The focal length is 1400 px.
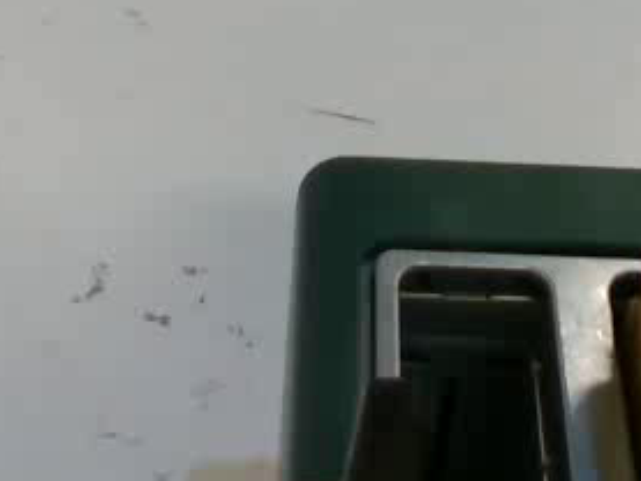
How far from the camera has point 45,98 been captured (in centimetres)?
58.7

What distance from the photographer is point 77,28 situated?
0.61 m

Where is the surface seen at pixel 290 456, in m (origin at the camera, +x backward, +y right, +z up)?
(-0.299, -0.006, -0.045)

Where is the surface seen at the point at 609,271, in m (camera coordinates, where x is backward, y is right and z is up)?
(-0.319, 0.067, -0.007)

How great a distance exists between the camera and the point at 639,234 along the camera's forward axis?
32.6 cm

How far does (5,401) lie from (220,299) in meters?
0.08

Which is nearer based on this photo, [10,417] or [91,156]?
[10,417]

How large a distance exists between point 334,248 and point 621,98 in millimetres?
304

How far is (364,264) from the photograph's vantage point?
324 millimetres

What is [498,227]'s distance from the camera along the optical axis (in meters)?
0.33

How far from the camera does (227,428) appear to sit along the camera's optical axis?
19.14 inches

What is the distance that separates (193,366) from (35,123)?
5.38 inches

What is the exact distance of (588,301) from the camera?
1.029ft

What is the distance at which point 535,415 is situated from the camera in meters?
0.32

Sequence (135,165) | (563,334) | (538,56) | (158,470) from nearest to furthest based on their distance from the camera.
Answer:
(563,334)
(158,470)
(135,165)
(538,56)

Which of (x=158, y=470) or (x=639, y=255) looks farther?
(x=158, y=470)

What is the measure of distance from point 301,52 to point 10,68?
0.394ft

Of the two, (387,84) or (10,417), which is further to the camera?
(387,84)

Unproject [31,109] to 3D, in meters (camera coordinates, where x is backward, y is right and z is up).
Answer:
(-0.582, -0.116, 0.053)

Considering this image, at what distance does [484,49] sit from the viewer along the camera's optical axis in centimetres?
61.2

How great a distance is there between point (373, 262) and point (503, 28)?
320 millimetres

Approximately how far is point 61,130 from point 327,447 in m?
0.31

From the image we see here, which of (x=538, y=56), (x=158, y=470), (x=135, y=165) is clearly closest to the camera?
(x=158, y=470)
